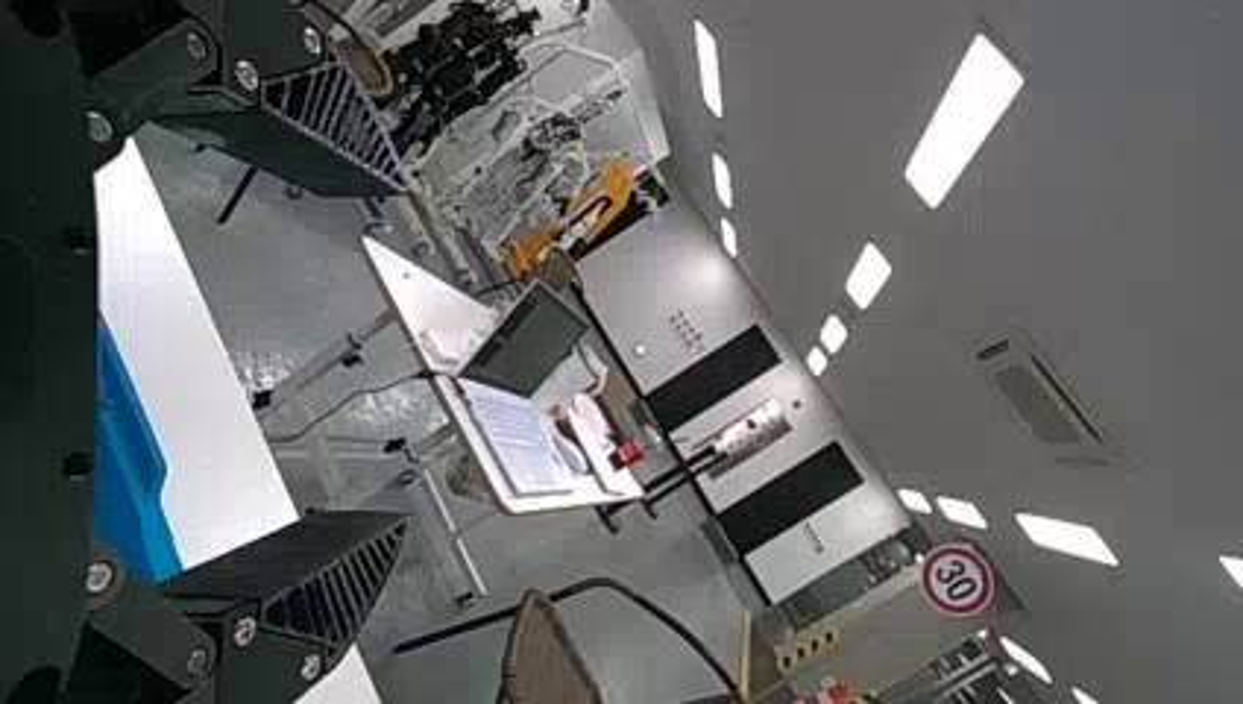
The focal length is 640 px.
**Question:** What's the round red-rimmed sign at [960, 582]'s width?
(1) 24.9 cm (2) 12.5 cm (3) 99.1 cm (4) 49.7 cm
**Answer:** (4)

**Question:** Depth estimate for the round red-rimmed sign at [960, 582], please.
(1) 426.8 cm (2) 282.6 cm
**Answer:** (1)

